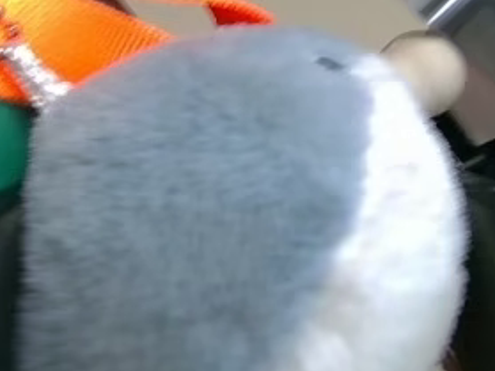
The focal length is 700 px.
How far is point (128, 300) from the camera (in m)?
0.089
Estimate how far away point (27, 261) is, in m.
0.095
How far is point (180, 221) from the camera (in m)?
0.090
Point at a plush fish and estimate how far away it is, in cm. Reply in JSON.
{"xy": [245, 236], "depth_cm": 8.7}
